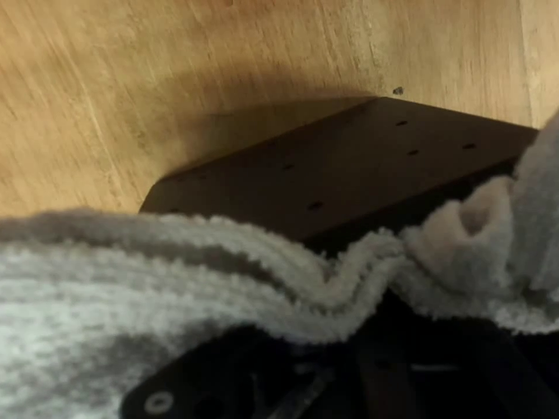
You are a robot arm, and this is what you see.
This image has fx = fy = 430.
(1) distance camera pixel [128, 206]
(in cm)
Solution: It's roughly 23.8 centimeters from the lens.
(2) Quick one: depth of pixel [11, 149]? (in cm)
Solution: Looks like 22.0 centimeters.
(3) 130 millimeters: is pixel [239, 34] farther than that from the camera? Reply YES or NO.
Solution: YES
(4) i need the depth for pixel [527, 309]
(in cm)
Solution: That's 8.8 centimeters.
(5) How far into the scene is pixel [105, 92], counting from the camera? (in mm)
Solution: The camera is 217 millimeters from pixel [105, 92].
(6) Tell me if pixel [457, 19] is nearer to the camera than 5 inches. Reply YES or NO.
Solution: NO
